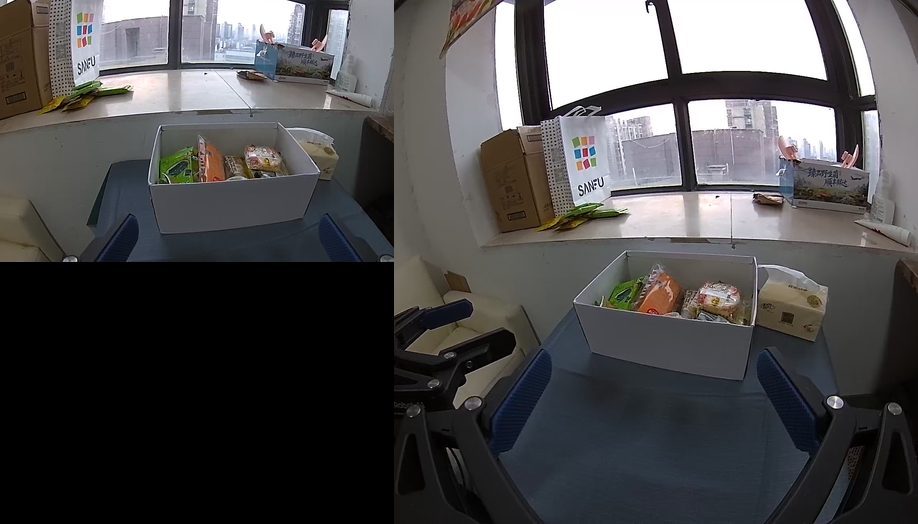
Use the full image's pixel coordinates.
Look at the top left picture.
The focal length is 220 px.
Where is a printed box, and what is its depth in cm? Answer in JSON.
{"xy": [298, 64], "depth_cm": 85.2}
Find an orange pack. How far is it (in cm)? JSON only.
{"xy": [213, 162], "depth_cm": 43.1}
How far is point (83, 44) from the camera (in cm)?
63.2
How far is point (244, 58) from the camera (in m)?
1.065
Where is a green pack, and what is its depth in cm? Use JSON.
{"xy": [177, 168], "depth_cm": 41.7}
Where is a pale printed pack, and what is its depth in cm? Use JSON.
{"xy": [262, 158], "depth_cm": 45.0}
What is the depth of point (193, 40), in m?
0.950
